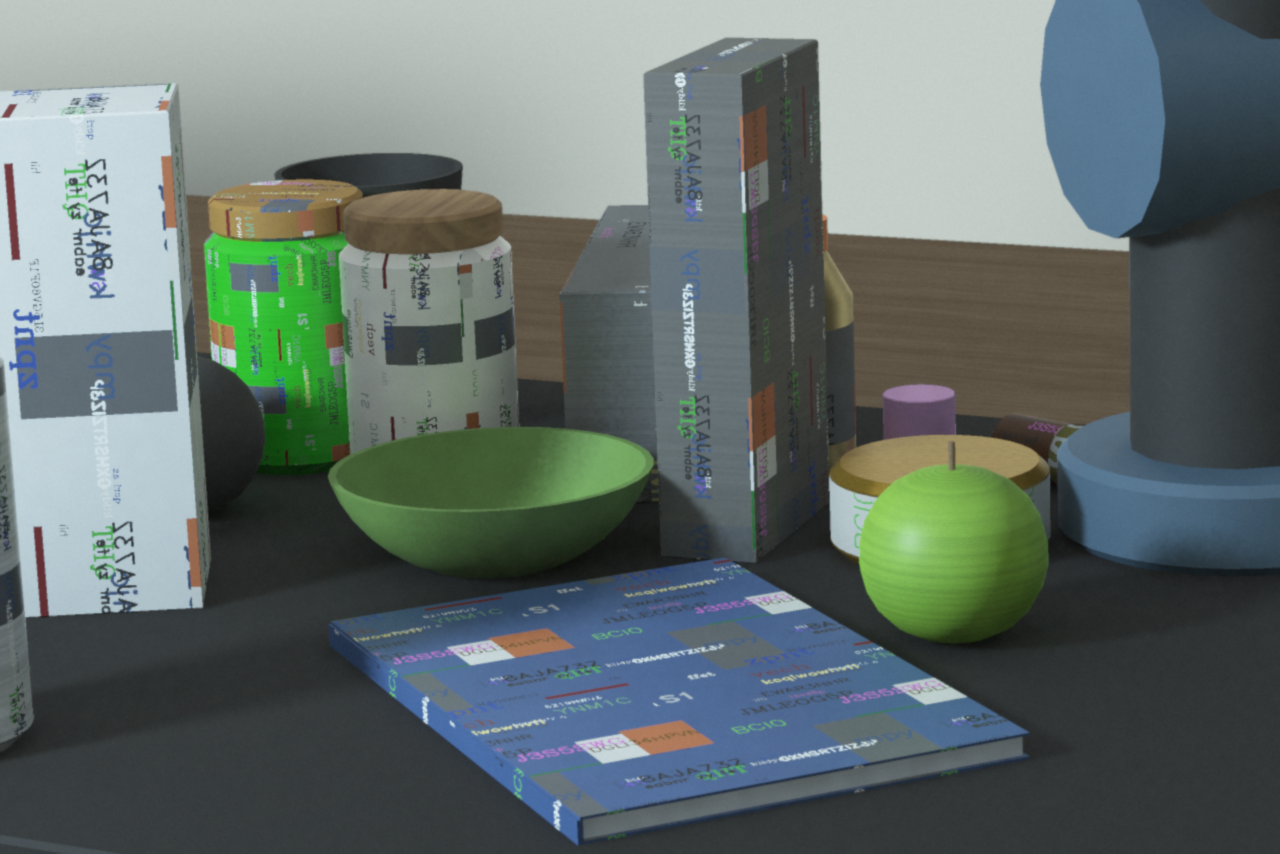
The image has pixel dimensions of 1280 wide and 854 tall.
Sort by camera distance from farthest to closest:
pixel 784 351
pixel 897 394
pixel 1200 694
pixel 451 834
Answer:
pixel 897 394 → pixel 784 351 → pixel 1200 694 → pixel 451 834

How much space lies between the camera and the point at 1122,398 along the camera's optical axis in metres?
5.16

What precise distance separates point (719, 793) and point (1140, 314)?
34.6 centimetres

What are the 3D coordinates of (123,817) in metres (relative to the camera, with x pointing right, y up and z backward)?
(-0.164, -0.124, -1.175)

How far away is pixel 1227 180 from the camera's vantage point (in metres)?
1.36

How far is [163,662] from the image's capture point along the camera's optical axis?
133.1 cm

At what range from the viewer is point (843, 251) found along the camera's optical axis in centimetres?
621.3

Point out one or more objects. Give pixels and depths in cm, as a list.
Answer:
- bowl (492, 483): 148.9 cm
- book (669, 698): 124.1 cm

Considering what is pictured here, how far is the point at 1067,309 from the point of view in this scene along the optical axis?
18.773ft

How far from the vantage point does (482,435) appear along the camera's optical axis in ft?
4.90

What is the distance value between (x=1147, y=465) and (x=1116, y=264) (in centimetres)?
466.7

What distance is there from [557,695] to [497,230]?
1.023ft

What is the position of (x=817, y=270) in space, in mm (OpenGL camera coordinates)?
(71, 62, -1471)

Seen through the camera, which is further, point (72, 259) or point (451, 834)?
point (72, 259)

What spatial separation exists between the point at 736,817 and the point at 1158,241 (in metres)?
0.35

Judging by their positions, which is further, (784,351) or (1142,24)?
(784,351)

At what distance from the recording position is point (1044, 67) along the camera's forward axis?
1.43 metres

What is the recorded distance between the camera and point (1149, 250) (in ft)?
4.59
